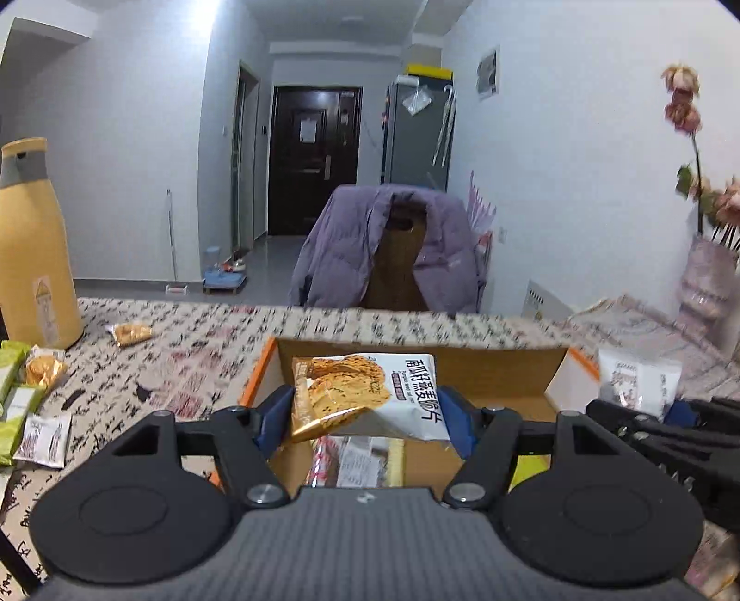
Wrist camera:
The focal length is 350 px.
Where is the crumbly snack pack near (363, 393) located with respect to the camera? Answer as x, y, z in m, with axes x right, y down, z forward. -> (-0.002, 0.036, 0.143)
